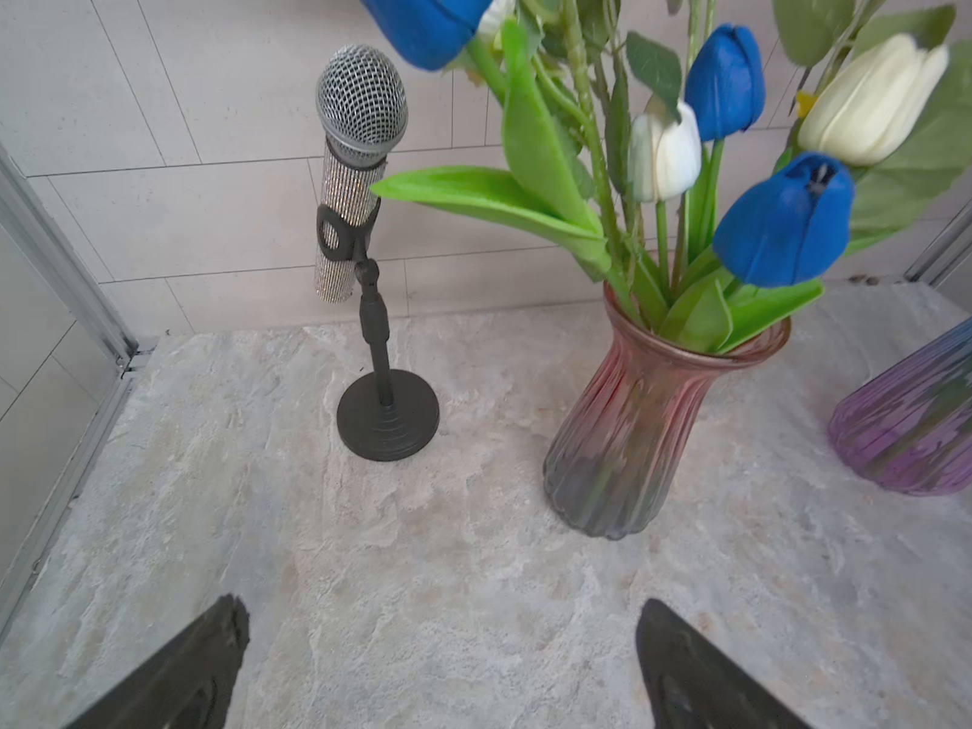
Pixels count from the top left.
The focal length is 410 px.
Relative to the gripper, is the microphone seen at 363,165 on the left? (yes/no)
Yes.
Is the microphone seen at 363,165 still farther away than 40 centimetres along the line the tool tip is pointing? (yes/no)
No.
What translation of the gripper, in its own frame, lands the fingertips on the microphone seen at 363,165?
4.7 centimetres to the left / 8.4 centimetres up / 21.1 centimetres forward.
